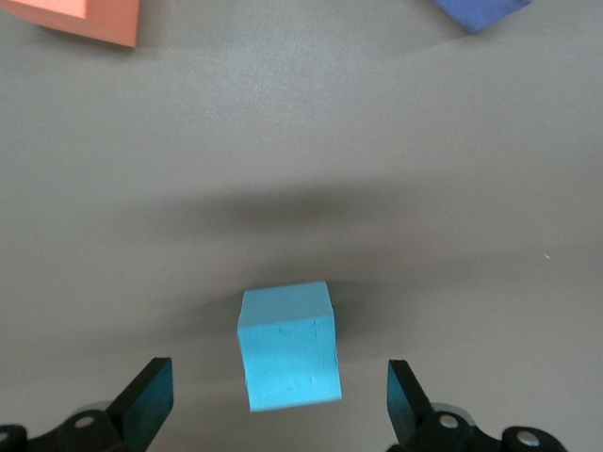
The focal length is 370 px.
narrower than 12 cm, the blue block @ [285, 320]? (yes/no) yes
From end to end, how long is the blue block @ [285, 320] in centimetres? 8 cm
